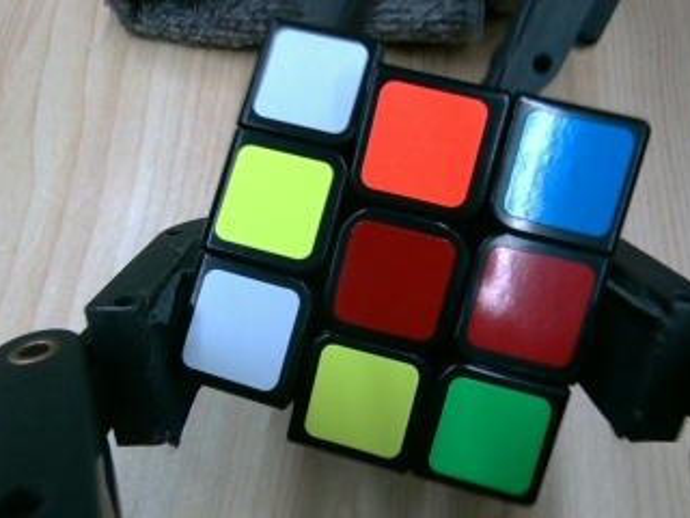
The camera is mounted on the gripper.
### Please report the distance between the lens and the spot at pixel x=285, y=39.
6.4 centimetres.

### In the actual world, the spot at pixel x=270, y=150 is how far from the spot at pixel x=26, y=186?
12.5 centimetres.

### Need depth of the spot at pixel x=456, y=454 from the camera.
6.1 centimetres.

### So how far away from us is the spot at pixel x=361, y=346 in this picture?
6.1 centimetres.

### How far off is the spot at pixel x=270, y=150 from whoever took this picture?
6.2 centimetres.

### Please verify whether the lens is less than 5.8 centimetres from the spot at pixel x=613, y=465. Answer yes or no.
No.

